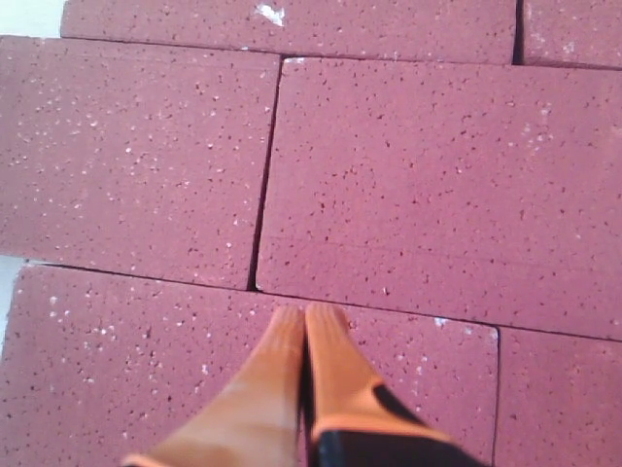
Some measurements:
<question>Say whether the point at x=418, y=376 is located less than 30 centimetres from the camera that shot this. Return a boolean.</question>
<answer>True</answer>
<question>Compute the depth of the point at x=469, y=58 in camera coordinates. (Unit: centimetres)</question>
<answer>22.8 centimetres</answer>
<question>Length of the straight line joining the point at x=519, y=47 and the point at x=465, y=113 (centimetres)?</question>
<answer>4.1 centimetres</answer>
